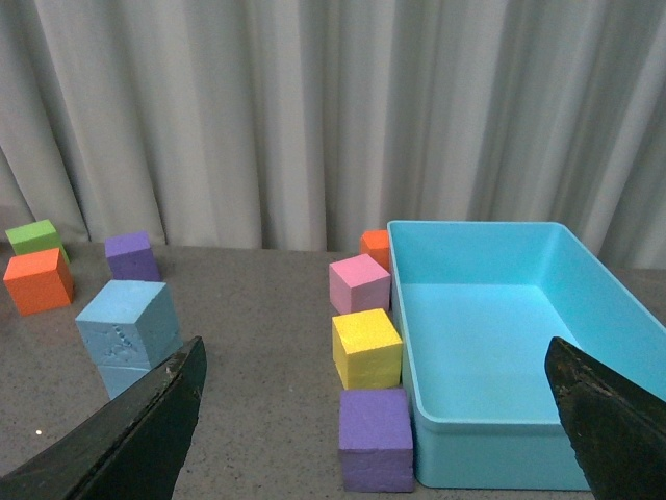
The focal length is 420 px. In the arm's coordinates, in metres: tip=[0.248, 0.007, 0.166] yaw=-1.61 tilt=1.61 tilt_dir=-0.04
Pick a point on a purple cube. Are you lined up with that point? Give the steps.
Purple cube: pixel (375, 439)
Where the gripper would land if lowered vertically: below the picture
Gap right in the picture ≈ 0.018 m
Gap up in the picture ≈ 0.141 m
Picture right, in the arm's axes = (cos(yaw), sin(yaw)) = (cos(-1.61), sin(-1.61)) = (-0.039, -0.999)
Picture up, in the arm's axes = (-sin(yaw), cos(yaw)) = (0.999, -0.039)
Move = gap right * picture right + gap up * picture up = 0.018 * (-0.039, -0.999) + 0.141 * (0.999, -0.039) = (0.140, -0.023) m
Target = tip + move = (0.248, 0.007) + (0.140, -0.023) = (0.388, -0.016) m
Length of the move = sqrt(0.140^2 + (-0.023)^2) = 0.142 m
Lined up (within 0.02 m)? 0.142 >= 0.02, so no
